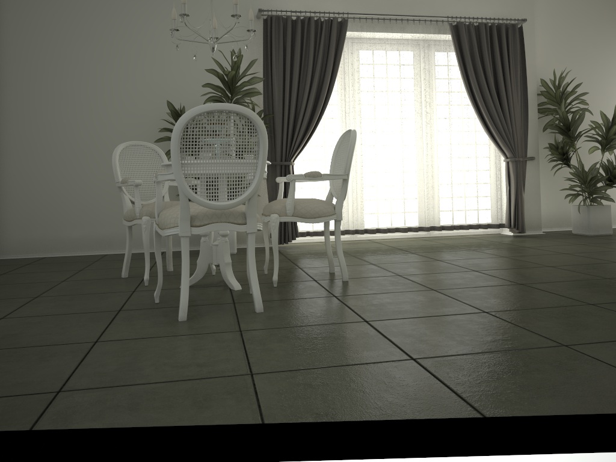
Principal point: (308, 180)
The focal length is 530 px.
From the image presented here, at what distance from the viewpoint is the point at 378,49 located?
20.7 ft

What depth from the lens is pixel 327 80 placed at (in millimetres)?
5958

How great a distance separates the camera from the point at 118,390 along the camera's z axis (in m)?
1.70

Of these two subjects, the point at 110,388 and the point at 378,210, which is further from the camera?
the point at 378,210

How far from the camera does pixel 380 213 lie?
21.7 feet

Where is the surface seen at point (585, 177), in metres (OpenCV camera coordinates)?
(3.29, -0.04, 6.30)

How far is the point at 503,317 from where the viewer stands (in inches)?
98.5

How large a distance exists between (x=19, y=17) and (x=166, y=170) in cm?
349

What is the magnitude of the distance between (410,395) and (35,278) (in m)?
3.52

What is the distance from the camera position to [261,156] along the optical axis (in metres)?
2.72

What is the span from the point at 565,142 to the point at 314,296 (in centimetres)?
477

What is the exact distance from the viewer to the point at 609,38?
288 inches

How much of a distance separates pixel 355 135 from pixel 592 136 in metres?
5.02

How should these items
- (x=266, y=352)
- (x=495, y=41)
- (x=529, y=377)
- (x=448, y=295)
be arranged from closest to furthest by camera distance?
(x=529, y=377) → (x=266, y=352) → (x=448, y=295) → (x=495, y=41)

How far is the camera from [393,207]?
6293 millimetres

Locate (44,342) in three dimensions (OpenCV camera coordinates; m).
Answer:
(-1.13, 0.70, 2.28)

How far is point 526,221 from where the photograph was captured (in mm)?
6686

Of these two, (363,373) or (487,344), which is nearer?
(363,373)

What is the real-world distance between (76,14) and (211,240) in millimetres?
3345

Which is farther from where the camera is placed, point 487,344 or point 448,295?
point 448,295

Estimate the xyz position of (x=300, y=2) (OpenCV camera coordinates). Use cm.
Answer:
(-9, -208, 621)

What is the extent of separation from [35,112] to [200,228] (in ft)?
12.9

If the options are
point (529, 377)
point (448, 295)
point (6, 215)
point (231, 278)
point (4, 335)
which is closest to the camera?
point (529, 377)
